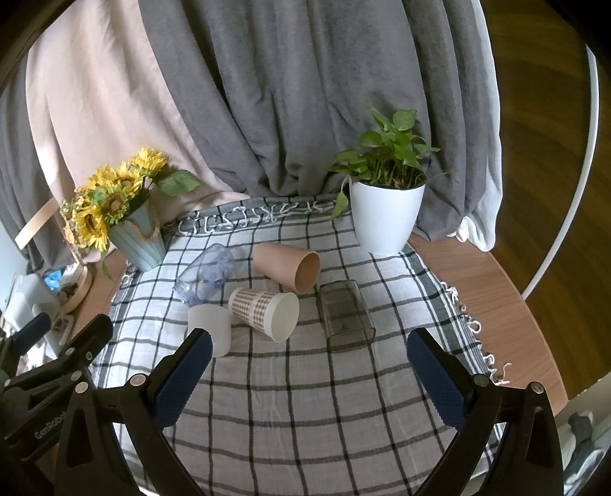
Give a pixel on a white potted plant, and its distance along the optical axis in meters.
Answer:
(386, 217), 0.372 meters

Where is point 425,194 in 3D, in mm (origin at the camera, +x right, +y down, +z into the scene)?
(255, -147, 452)

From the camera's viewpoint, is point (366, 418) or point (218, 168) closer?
point (366, 418)

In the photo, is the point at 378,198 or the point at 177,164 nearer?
the point at 378,198

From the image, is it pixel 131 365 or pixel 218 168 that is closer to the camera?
pixel 131 365

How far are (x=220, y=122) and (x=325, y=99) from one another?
215mm

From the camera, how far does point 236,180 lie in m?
0.56

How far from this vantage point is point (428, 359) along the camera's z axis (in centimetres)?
8.0

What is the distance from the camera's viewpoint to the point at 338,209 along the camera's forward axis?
1.249 ft

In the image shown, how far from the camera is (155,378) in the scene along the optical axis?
0.06 m

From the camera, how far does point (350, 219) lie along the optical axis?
1.768 ft

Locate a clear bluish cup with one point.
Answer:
(205, 274)

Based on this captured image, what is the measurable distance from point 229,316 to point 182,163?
1.247 ft

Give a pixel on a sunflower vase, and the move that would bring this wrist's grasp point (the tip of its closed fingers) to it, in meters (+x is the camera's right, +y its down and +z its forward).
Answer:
[139, 241], offset (-0.373, -0.082, 0.290)

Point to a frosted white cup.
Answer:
(210, 328)

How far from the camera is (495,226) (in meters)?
0.39

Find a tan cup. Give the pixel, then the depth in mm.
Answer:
(286,266), 364 mm

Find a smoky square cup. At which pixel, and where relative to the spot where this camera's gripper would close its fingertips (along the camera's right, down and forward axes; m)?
(346, 315), offset (0.057, 0.046, 0.228)

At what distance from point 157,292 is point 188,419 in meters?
0.28

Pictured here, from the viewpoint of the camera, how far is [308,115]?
37.4 centimetres

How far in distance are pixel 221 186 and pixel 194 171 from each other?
9.5 cm

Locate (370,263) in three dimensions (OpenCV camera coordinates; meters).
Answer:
(0.115, 0.003, 0.432)

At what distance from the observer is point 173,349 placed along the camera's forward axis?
32.8cm
